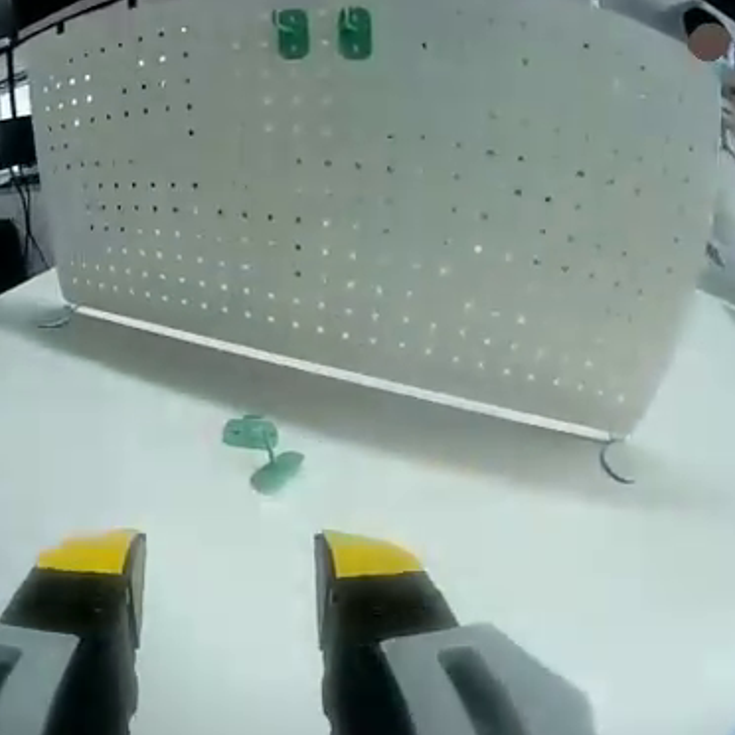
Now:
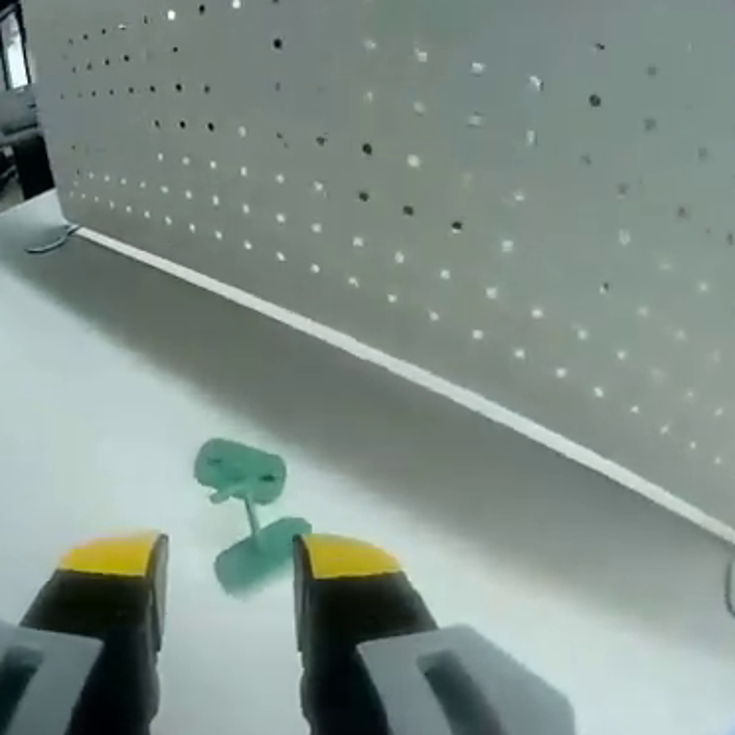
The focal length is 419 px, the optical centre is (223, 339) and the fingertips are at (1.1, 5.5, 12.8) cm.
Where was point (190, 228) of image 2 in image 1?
[183, 302]
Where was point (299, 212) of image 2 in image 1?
[267, 286]
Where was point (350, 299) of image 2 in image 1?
[311, 339]
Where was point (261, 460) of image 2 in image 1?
[268, 426]
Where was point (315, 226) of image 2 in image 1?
[279, 293]
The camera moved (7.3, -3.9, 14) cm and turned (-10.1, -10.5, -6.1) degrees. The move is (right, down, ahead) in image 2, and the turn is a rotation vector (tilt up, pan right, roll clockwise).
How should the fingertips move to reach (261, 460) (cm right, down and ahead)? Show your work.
In image 1: (268, 426)
Lens distortion: small
With the camera's turn undone = (268, 426) rotated by (10.1, 10.5, 6.1) degrees = (340, 361)
Shift in y = 361 - 460 = -99 px
Pixels from centre = 361 - 339 = 22 px
Depth = (focal length * move down - pixels from centre * move ahead) / shift = (419 * (-3.9) - 22 * 14) / (-99) = (-1634.1 - 308) / (-99) = -1942.1 / (-99) = 19.6 cm
Right of the camera = (x - centre x) * depth / focal length = (261 - 223) * 19.6 / 419 = 1.8 cm
Down from the camera = (y - centre y) * depth / focal length = (460 - 339) * 19.6 / 419 = 5.7 cm
From the fingertips = (right, down, depth) - fingertips = (1.8, 5.7, 19.6) - (1.1, 5.5, 12.8) = (0.7, 0.2, 6.8) cm
Between the fingers? no
